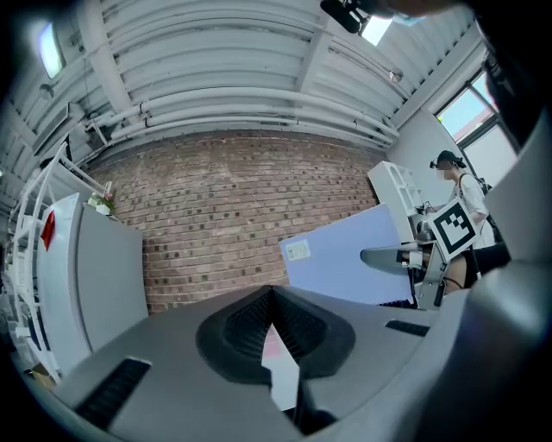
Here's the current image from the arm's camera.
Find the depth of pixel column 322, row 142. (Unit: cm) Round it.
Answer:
144 cm.
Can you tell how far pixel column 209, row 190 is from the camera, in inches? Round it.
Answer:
37 in.
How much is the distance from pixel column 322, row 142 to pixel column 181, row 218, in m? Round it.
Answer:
1.72 m.
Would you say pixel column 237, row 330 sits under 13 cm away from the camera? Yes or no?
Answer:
Yes.
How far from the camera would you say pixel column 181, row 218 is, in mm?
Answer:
830 mm.
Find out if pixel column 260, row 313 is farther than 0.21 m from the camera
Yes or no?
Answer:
No.
